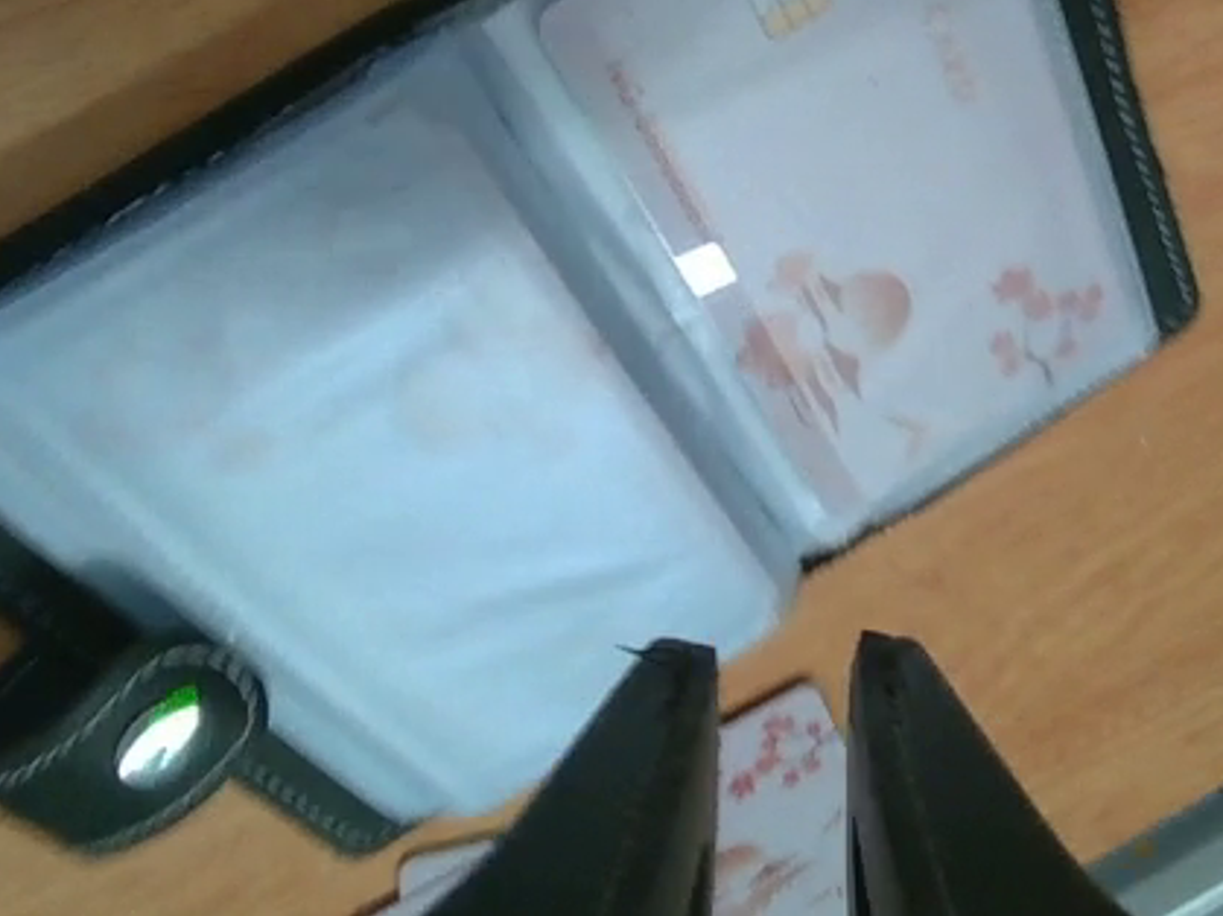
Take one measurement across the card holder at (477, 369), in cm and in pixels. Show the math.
Real size ≈ 15.7 cm
Edges: (25, 655), (1110, 6)
Size in the image = sqrt((1110 - 25)^2 + (655 - 6)^2) = 1264 px
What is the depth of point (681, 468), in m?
0.146
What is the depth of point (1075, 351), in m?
0.168
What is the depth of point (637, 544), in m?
0.148
